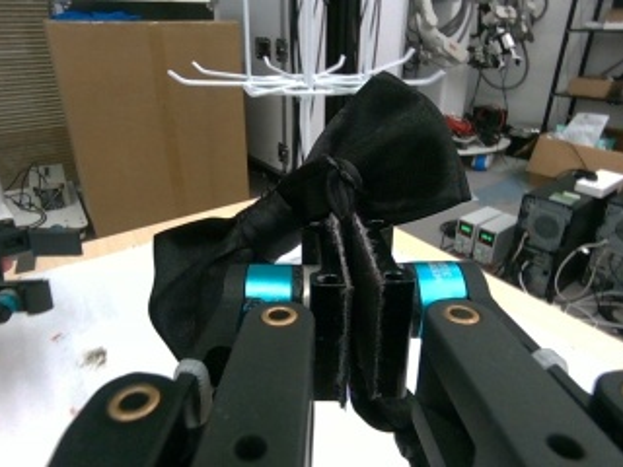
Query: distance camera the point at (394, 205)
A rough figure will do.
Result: 12 cm.
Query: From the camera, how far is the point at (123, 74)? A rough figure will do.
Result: 163 cm.
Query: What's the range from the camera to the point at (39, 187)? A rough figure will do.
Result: 195 cm.
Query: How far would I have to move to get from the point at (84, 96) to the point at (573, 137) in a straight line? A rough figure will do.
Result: 246 cm.
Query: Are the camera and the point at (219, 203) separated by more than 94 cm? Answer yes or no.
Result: Yes.
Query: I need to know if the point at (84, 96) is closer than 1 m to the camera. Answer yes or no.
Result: No.
